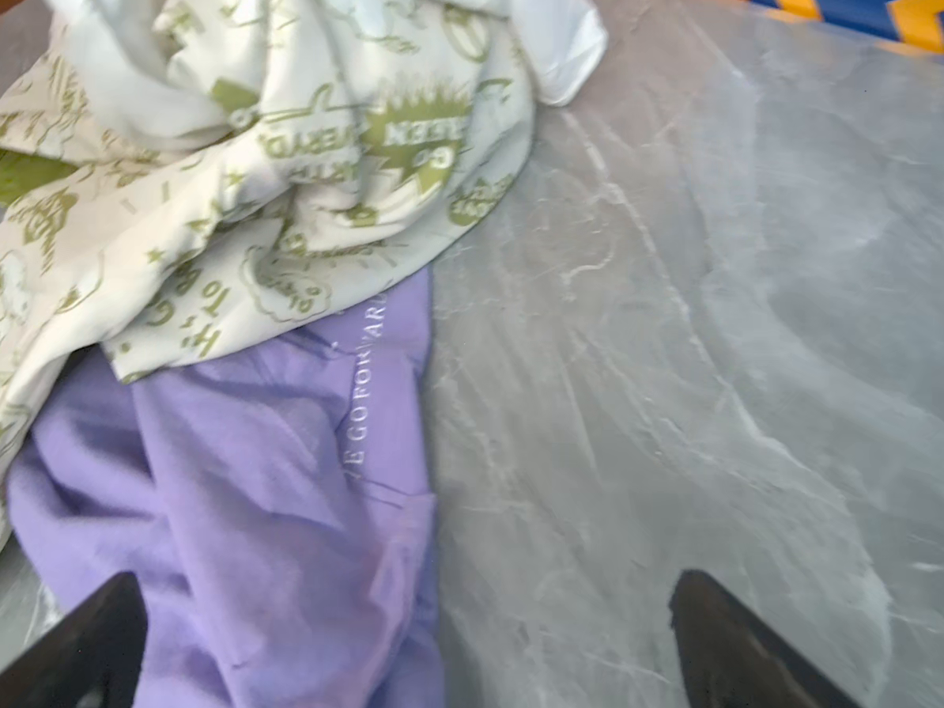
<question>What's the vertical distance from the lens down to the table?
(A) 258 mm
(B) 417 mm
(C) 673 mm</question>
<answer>(A)</answer>
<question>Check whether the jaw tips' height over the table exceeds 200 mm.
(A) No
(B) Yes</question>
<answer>(A)</answer>
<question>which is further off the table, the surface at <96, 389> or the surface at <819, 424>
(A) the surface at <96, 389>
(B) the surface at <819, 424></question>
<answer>(A)</answer>
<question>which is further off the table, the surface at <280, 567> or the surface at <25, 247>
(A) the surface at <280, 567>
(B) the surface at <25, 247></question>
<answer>(B)</answer>
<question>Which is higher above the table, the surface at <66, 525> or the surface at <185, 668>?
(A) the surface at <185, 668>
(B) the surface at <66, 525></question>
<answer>(B)</answer>
